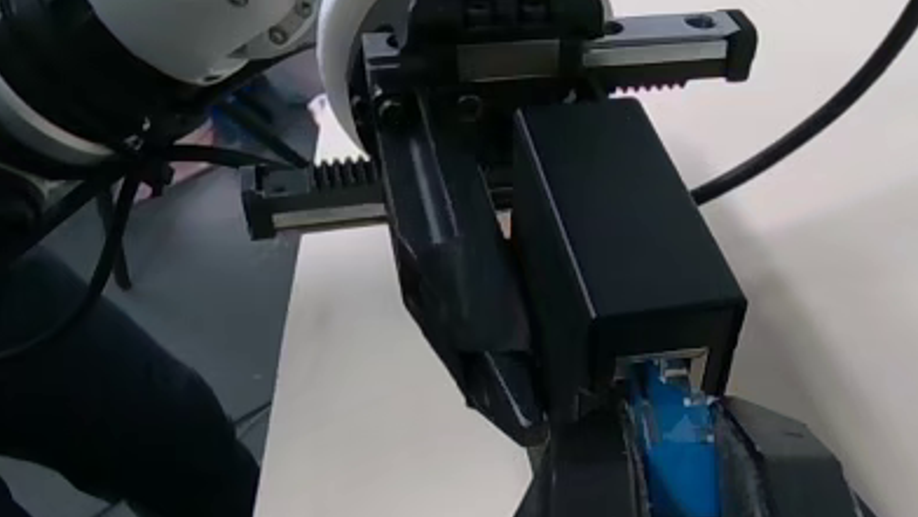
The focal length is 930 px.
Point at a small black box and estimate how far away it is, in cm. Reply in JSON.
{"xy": [631, 279], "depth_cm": 11.5}
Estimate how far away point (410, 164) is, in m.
0.156
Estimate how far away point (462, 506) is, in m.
0.255
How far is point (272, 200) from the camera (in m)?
0.239
